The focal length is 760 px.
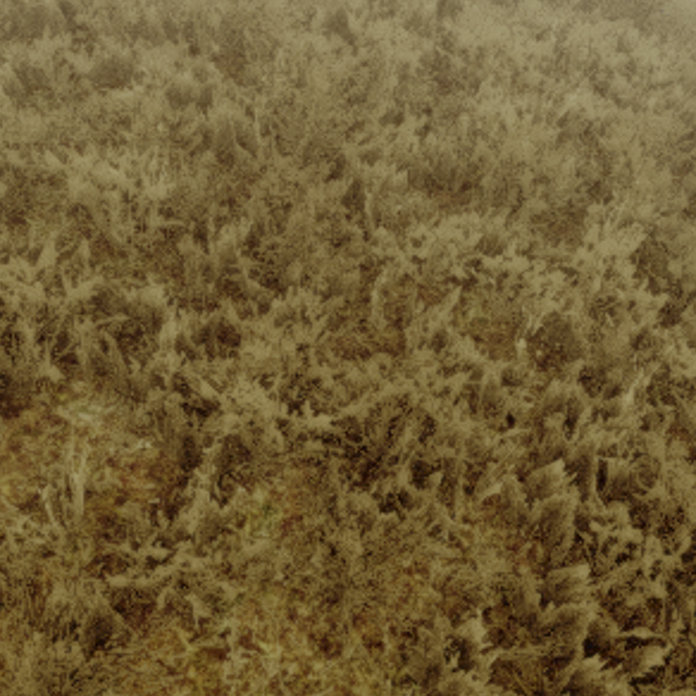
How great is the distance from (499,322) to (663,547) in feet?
5.03

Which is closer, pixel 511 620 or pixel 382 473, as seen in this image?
pixel 511 620

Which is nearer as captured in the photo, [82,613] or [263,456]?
[82,613]

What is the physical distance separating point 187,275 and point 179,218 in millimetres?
489

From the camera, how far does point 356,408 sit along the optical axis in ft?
11.2

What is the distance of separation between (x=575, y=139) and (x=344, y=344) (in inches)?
101

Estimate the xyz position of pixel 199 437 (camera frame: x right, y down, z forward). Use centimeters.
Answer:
(-61, 35, 356)

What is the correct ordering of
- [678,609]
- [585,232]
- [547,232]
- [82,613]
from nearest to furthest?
[82,613], [678,609], [585,232], [547,232]

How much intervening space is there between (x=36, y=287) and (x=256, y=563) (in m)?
1.45

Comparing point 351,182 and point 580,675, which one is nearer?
point 580,675

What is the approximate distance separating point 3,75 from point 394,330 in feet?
8.82

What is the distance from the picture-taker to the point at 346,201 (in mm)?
4732

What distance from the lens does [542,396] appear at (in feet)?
13.8

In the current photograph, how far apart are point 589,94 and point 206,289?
3194 millimetres

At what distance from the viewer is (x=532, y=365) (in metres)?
4.31

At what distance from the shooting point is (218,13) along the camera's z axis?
5.00 meters

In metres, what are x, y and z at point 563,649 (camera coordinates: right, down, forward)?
(0.96, 1.28, 3.46)

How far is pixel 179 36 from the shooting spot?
4888 millimetres

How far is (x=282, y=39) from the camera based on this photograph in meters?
4.78

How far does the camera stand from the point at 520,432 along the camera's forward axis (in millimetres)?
4066

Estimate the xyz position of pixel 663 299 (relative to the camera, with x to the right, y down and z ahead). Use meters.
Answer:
(1.83, -0.28, 4.22)

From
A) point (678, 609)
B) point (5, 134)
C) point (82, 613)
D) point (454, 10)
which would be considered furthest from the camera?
point (454, 10)

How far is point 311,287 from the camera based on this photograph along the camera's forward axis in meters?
4.00
